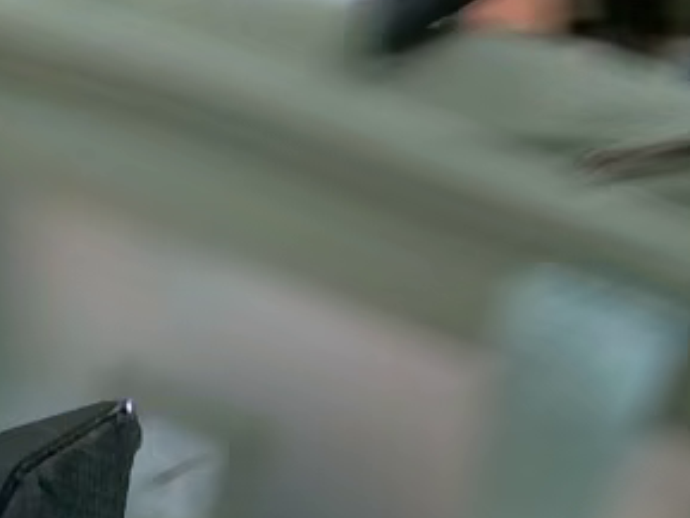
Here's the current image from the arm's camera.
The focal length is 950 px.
Order the surface at (593, 25) and the surface at (404, 213) by distance to the camera: which is closest? Tell me briefly. The surface at (404, 213) is nearer.
closer one? the surface at (51, 68) / the surface at (593, 232)
Tell me briefly. It's the surface at (593, 232).
How much distance separates the camera from the surface at (536, 435)? (in centimeters) No need to be exact. Tell me briefly. Looks like 12 cm.
i need the depth for the surface at (378, 15)
(in centimeters) No need to be exact. Tell me briefly. Its depth is about 18 cm.
